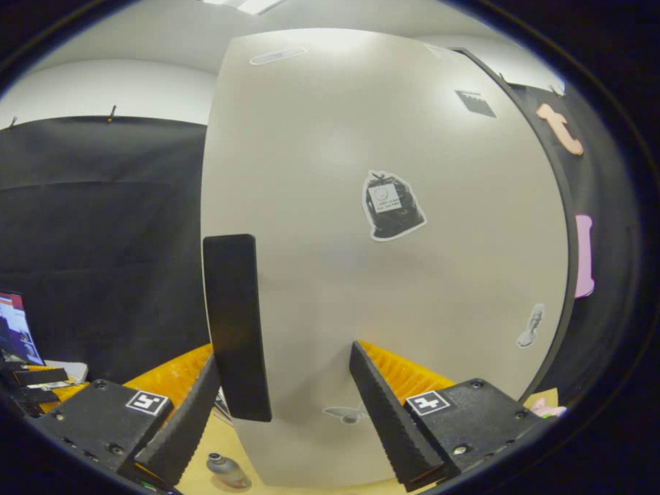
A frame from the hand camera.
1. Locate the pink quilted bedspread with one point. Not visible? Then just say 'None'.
None
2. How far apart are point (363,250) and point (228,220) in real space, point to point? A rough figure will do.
96 mm
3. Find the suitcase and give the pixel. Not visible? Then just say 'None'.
None
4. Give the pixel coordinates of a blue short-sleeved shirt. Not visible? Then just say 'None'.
None
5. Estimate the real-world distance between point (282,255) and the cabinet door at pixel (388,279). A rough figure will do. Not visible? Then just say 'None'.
73 mm
